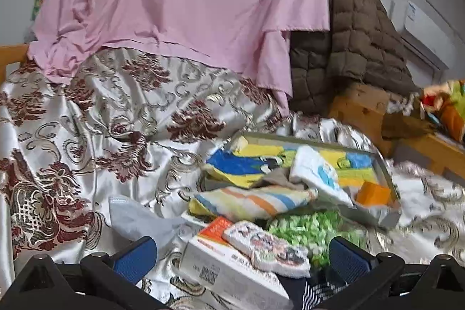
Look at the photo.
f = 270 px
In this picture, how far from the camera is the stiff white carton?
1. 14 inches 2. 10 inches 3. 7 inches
2
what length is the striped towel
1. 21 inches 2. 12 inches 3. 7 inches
3
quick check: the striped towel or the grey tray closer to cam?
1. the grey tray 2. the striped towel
2
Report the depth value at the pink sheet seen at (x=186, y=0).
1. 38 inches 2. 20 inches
1
